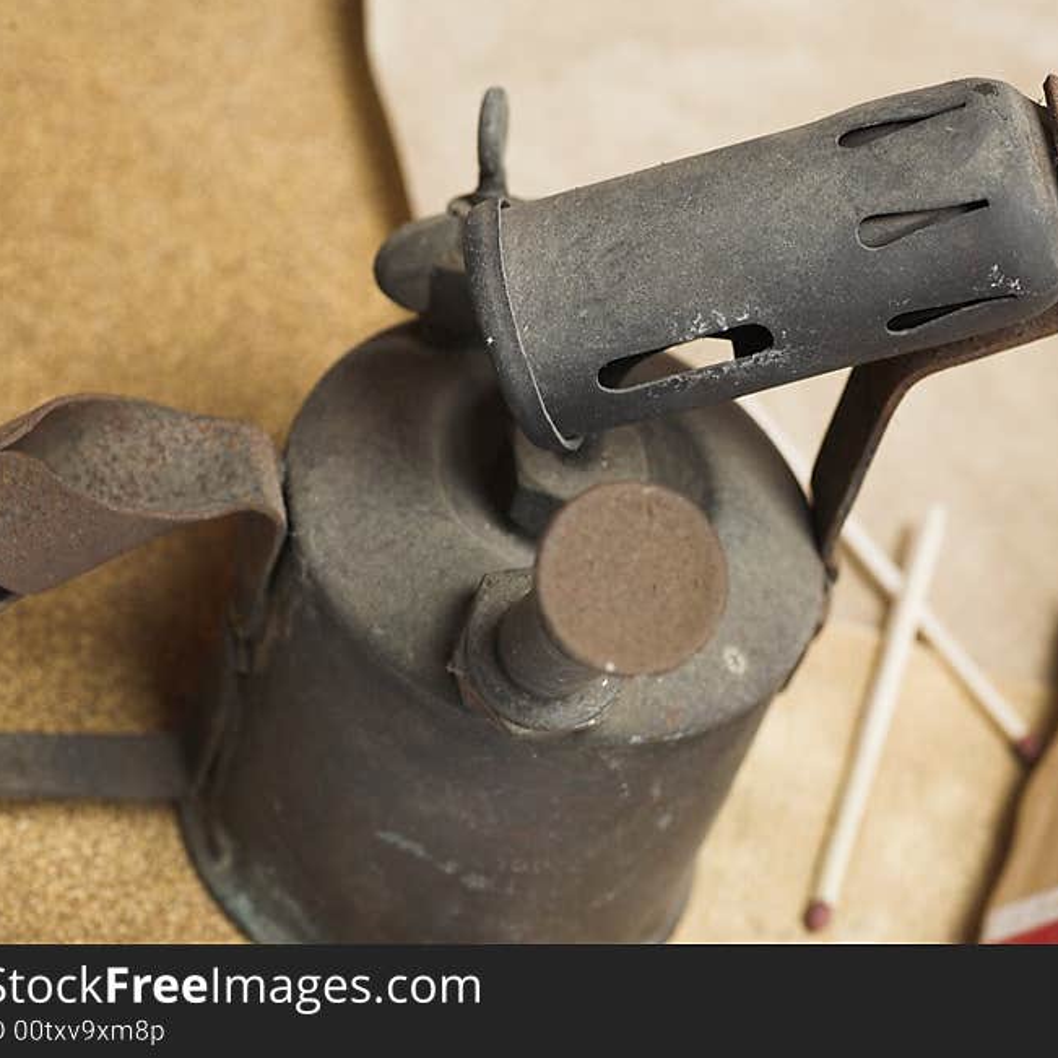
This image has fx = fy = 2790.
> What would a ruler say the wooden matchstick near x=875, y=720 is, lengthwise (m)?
I make the wooden matchstick near x=875, y=720 about 0.048 meters.
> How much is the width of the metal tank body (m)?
0.060 meters, roughly.
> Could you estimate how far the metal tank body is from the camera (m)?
About 0.233 meters.
